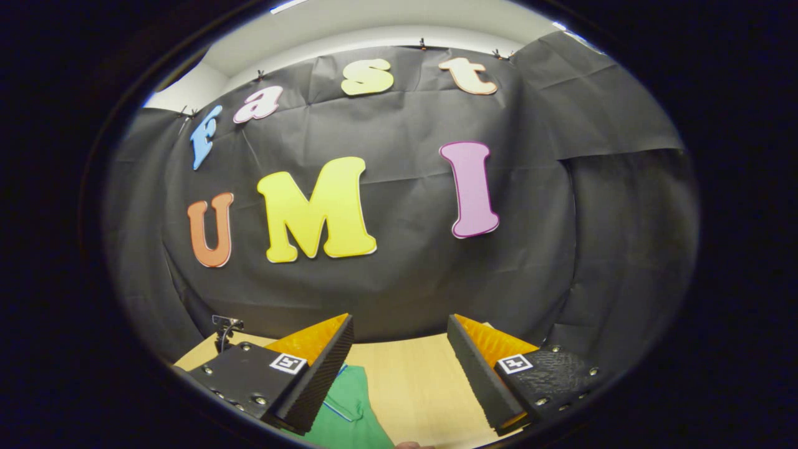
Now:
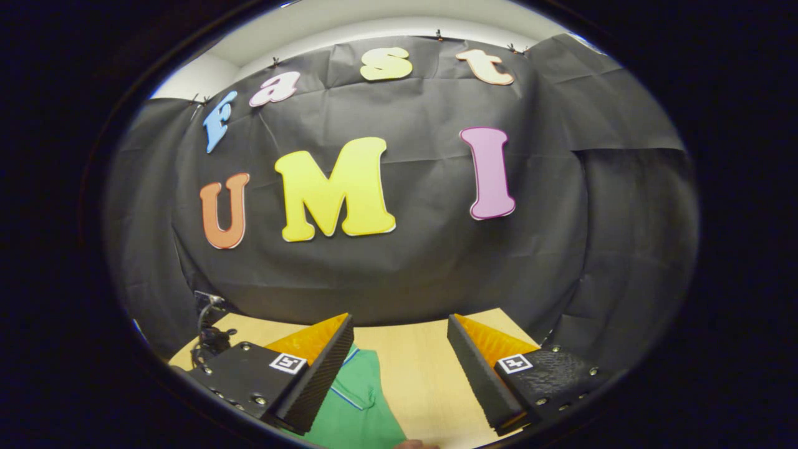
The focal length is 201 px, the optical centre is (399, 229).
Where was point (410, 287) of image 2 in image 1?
[394, 306]
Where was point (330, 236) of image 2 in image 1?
[313, 258]
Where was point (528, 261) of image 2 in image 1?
[514, 275]
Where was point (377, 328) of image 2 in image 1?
[365, 345]
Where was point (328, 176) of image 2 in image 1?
[308, 197]
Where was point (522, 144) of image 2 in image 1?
[506, 157]
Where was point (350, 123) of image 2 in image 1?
[330, 142]
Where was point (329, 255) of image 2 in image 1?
[313, 276]
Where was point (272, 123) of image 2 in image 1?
[254, 141]
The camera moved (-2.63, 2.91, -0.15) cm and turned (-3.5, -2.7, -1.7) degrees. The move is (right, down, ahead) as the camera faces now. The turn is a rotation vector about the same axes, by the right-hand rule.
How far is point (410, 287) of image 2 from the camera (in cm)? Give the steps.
In image 1: (394, 306)
Lens distortion: too large to triangulate
Depth ≈ 56.5 cm
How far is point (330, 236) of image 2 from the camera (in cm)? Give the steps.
In image 1: (313, 258)
Lens distortion: small
Corrected for the turn = (313, 258) rotated by (3.5, 2.7, 1.7) degrees = (324, 243)
Shift in y = 243 − 236 = 7 px, too small to triangulate
Depth ≈ 54.5 cm
